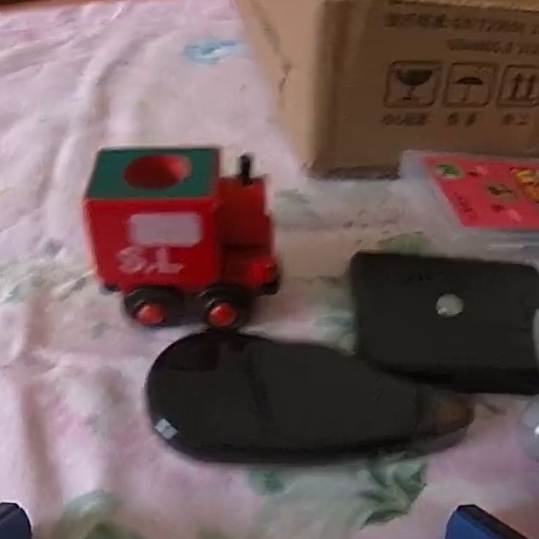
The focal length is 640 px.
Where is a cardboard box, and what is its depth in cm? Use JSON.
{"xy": [401, 26], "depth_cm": 19.1}
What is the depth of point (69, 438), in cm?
16.7
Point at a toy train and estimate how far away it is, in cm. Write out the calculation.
Position in the image: (183, 238)
Edge pixels: (89, 238), (272, 238)
Size in the image = 272 - 89 = 183 px
Actual size ≈ 5.0 cm
Depth = focal length × actual size / size in the image = 640 × 5.0 / 183 = 17.5 cm
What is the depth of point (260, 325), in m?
0.192
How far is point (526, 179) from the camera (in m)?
0.228
